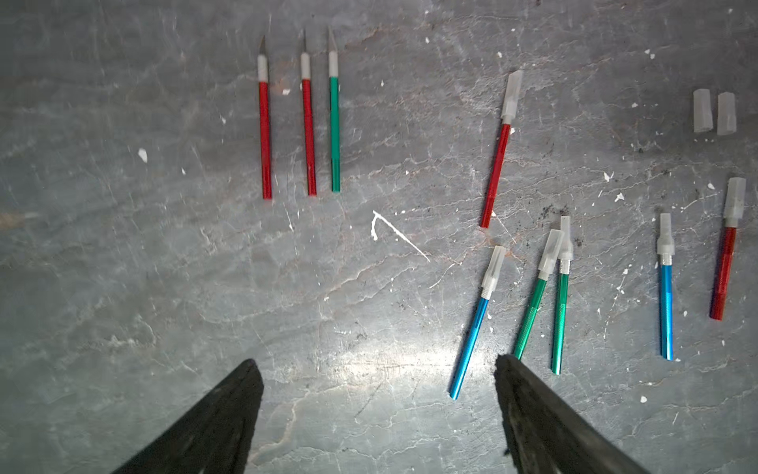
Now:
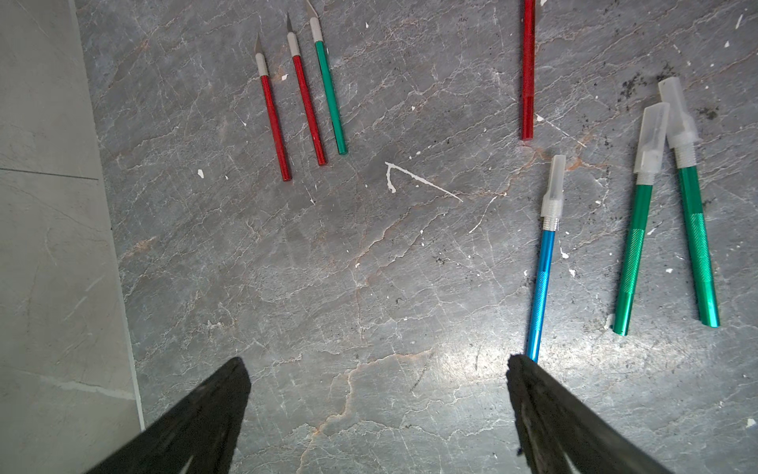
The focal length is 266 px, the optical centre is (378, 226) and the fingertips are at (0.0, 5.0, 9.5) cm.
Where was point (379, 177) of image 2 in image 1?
[365, 222]
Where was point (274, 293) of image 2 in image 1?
[222, 314]
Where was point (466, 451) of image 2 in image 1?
[391, 467]
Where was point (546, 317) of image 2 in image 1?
[470, 360]
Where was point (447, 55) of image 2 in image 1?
[442, 140]
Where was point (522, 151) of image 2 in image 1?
[478, 234]
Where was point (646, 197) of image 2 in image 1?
[542, 287]
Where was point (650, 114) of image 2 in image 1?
[554, 235]
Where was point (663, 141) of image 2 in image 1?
[557, 255]
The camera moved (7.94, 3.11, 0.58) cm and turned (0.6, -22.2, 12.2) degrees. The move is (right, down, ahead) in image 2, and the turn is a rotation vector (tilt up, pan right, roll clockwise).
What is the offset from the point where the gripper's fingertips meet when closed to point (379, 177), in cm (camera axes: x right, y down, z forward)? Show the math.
Match in image 1: (365, 222)
Lens distortion: small
Corrected for the turn = (365, 222) rotated by (-0.6, 22.2, -12.2) degrees = (471, 216)
Disparity in x = 471 - 379 = 92 px
Pixels from centre = 471 - 378 = 93 px
Depth = (focal length * move right - pixels from centre * move ahead) / disparity = (266 * 7.94 - 93 * 0.58) / 92 = (2112.04 - 53.94) / 92 = 2058.1 / 92 = 22.4 cm
Right of the camera ~ 0.1 cm
Down from the camera ~ -3.9 cm
Offset = (right, down, depth) - fingertips = (0.1, -3.9, 22.4) - (0.0, 5.0, 9.5) = (0.1, -8.9, 12.9) cm
Would closing now pinch that exact spot? no
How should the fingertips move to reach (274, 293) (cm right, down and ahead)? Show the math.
Match in image 1: (222, 314)
Lens distortion: small
Corrected for the turn = (222, 314) rotated by (-0.6, 22.2, -12.2) degrees = (358, 324)
Disparity in x = 358 - 274 = 84 px
Pixels from centre = 358 - 378 = -20 px
Depth = (focal length * move right - pixels from centre * move ahead) / disparity = (266 * 7.94 - (-20) * 0.58) / 84 = (2112.04 - (-11.6)) / 84 = 2123.64 / 84 = 25.3 cm
Right of the camera ~ -9.8 cm
Down from the camera ~ 5.9 cm
Offset = (right, down, depth) - fingertips = (-9.8, 5.9, 25.3) - (0.0, 5.0, 9.5) = (-9.8, 0.9, 15.8) cm
Would closing now pinch that exact spot? no
